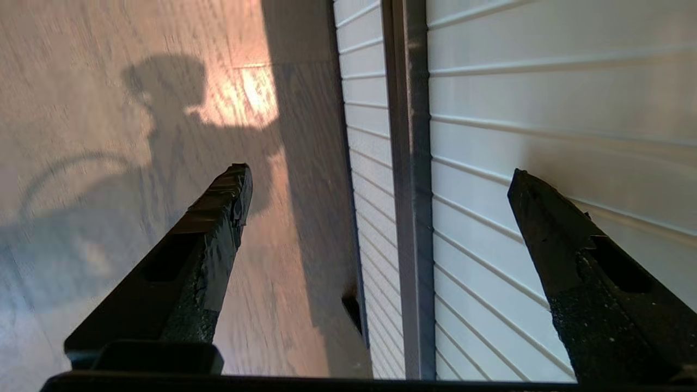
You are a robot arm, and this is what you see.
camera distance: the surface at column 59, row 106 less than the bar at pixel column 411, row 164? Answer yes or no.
No.
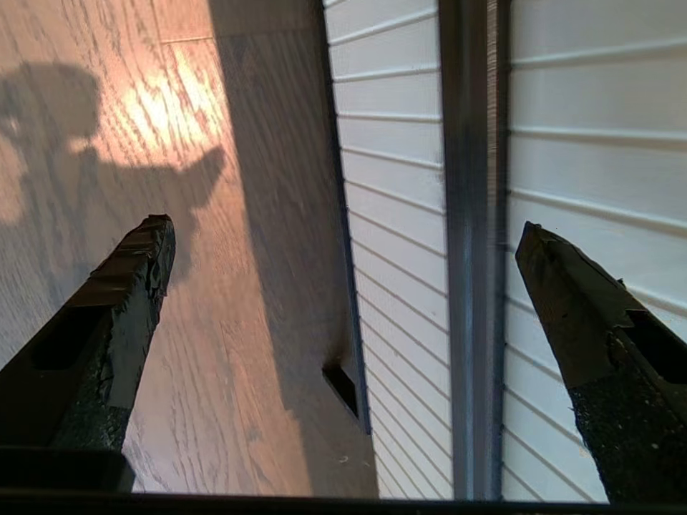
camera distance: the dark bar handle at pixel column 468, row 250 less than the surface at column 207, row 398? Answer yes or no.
Yes.
